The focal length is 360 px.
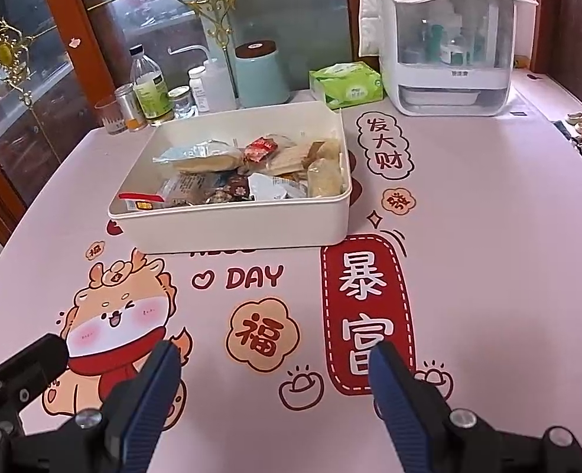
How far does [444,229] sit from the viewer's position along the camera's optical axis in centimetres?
45.1

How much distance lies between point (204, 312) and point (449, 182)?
39.9 cm

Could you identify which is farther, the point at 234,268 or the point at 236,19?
the point at 236,19

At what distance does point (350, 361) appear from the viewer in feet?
1.140

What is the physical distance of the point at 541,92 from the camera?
7.182ft

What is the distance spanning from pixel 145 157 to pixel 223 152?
145mm

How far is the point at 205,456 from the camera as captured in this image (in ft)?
0.964

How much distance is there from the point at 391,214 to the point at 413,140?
0.196m

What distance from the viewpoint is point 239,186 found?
498 millimetres

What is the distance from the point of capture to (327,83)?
669 millimetres

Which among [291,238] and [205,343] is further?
[291,238]

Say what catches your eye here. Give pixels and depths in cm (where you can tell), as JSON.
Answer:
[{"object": "table", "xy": [538, 289], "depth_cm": 36.4}, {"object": "red label", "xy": [367, 311], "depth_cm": 38.5}, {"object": "white tray", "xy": [237, 223], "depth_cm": 42.8}, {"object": "snacks", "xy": [249, 170]}]

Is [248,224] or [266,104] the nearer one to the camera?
[248,224]

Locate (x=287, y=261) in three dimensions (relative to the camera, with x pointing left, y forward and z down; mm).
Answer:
(4, 450, 32)

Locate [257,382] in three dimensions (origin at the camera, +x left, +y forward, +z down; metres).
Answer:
(0.033, 0.346, 0.148)

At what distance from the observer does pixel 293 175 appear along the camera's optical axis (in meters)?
0.518

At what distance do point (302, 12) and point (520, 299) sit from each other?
0.709 meters

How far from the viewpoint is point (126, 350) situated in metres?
0.386
